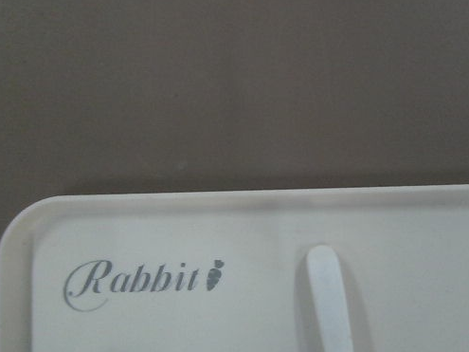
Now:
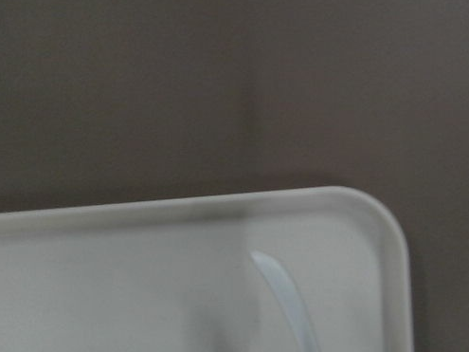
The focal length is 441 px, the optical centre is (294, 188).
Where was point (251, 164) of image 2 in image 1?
[434, 165]
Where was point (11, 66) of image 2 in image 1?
[245, 77]
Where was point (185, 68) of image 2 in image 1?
[383, 84]
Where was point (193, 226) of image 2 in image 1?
[386, 213]
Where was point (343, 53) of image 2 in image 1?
out of view
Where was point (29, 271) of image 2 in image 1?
[255, 242]
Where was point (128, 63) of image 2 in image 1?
[337, 78]
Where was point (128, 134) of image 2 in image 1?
[335, 136]
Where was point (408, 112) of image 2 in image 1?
out of view
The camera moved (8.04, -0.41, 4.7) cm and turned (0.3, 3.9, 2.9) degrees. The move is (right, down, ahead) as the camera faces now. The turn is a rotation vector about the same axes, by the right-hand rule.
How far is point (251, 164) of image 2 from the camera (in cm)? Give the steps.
Match in image 1: (434, 165)
Lens distortion: small
With the camera's turn undone = (434, 165) rotated by (-0.3, -3.9, -2.9) degrees = (400, 162)
Shift in x = 400 - 251 = 149 px
Pixels from centre = 400 - 294 = 106 px
Depth = (focal length · move right - pixels from centre · move ahead) / shift = (441 · 8.04 - 106 · 4.7) / 149 = (3545.64 - 498.2) / 149 = 3047.44 / 149 = 20.5 cm
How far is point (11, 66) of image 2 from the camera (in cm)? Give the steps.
Match in image 1: (245, 77)
Lens distortion: small
With the camera's turn undone = (245, 77) rotated by (-0.3, -3.9, -2.9) degrees = (209, 82)
Shift in x = 209 - 11 = 198 px
Pixels from centre = 209 - 294 = -85 px
Depth = (focal length · move right - pixels from centre · move ahead) / shift = (441 · 8.04 - (-85) · 4.7) / 198 = (3545.64 - (-399.5)) / 198 = 3945.14 / 198 = 19.9 cm
